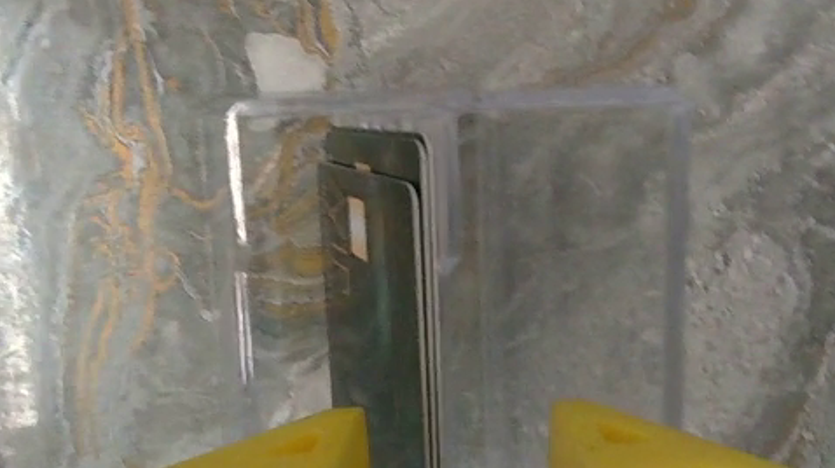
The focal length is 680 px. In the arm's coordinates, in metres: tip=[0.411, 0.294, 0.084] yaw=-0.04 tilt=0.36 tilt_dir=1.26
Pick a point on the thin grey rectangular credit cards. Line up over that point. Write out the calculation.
Thin grey rectangular credit cards: at (386, 332)
Spot straight below the gripper: (446, 385)
Error right in the image ~ -0.009 m
Error up in the image ~ 0.006 m
Image right, in the arm's axes = (cos(yaw), sin(yaw)) = (cos(-0.04), sin(-0.04)) = (0.999, -0.040)
Image up, in the arm's axes = (-sin(yaw), cos(yaw)) = (0.040, 0.999)
Move = error right * image right + error up * image up = -0.009 * (0.999, -0.040) + 0.006 * (0.040, 0.999) = (-0.009, 0.006) m
Target = tip + move = (0.411, 0.294) + (-0.009, 0.006) = (0.402, 0.300) m
Distance to move = sqrt((-0.009)**2 + 0.006**2) = 0.011 m
Lined up before the move (within 0.02 m)? 0.011 < 0.02, so yes
